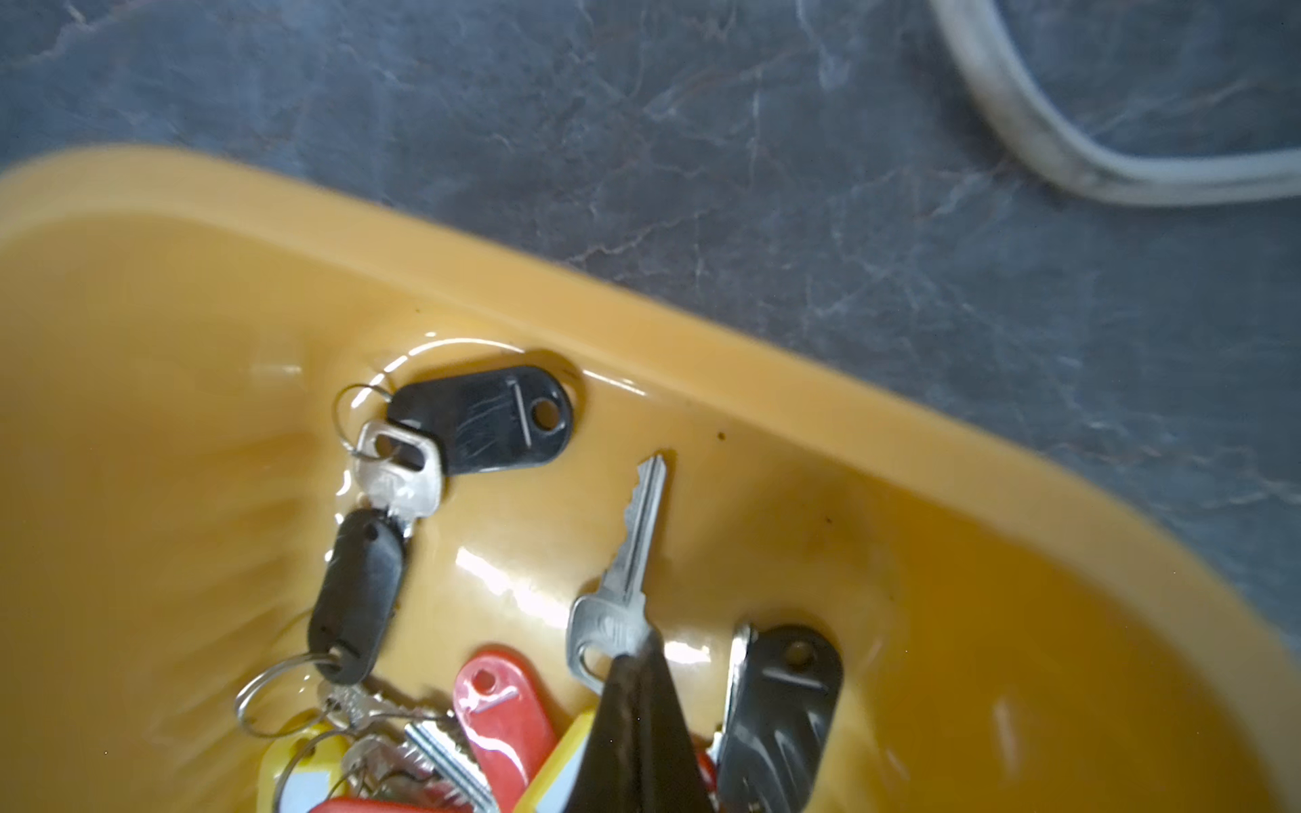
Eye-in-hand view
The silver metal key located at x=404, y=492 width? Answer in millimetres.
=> Approx. 26 mm.
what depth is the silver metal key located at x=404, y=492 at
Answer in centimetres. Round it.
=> Approx. 11 cm.
